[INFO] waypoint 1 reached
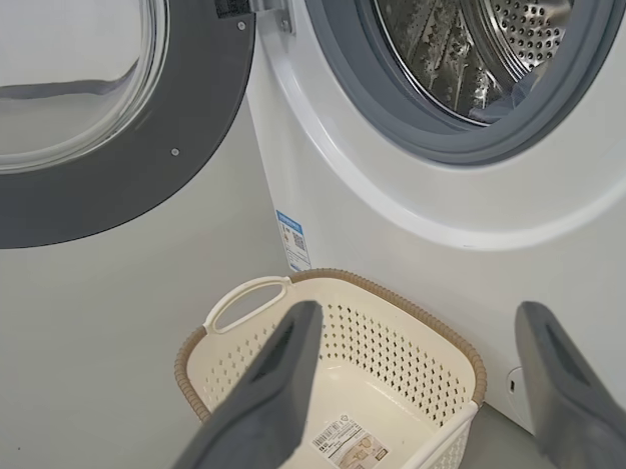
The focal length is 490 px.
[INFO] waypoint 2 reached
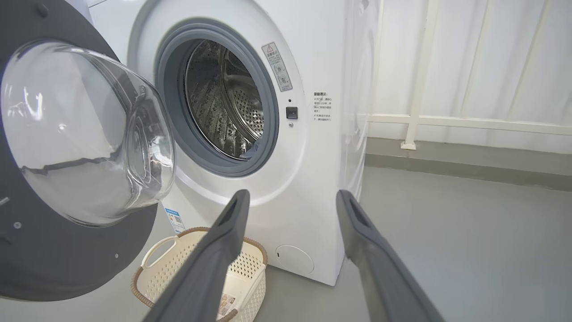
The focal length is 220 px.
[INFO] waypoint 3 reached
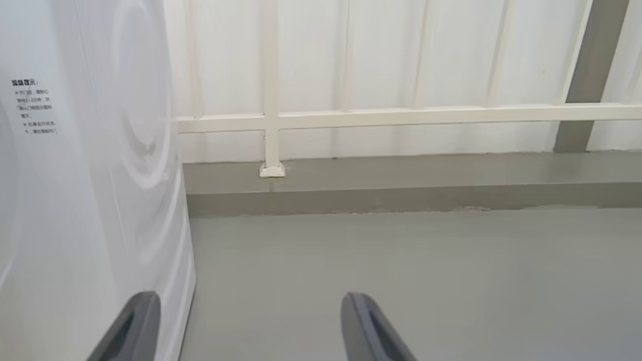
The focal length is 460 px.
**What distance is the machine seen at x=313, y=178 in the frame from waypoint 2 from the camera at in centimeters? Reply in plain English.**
Looks like 40.5 cm.

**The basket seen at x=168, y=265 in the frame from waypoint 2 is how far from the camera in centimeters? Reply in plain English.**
Depth: 54.5 cm.

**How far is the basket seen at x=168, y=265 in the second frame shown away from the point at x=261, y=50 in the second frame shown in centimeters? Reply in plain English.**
Best guess: 54.6 cm.

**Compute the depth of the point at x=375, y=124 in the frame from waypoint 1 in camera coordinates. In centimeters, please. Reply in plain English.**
48.2 cm, roughly.

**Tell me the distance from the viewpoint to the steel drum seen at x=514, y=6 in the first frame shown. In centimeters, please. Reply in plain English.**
Approximately 57.5 cm.

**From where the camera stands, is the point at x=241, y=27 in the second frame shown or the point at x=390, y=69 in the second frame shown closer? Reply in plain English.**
The point at x=241, y=27 in the second frame shown is in front.

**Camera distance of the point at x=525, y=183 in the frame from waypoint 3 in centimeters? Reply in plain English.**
Its depth is about 120.8 cm.

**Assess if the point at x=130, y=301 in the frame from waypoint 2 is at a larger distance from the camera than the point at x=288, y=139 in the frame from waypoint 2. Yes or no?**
yes

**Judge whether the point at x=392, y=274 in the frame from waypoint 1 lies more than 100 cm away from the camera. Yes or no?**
no

